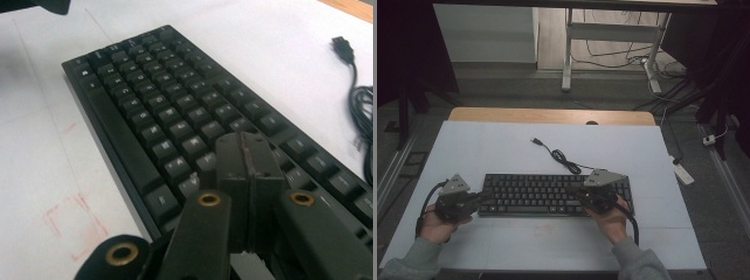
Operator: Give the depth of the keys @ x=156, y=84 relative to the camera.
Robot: 25.0 centimeters
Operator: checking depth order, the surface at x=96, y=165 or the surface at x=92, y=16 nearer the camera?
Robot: the surface at x=96, y=165
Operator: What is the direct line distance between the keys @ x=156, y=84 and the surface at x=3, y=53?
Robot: 21.5 centimeters
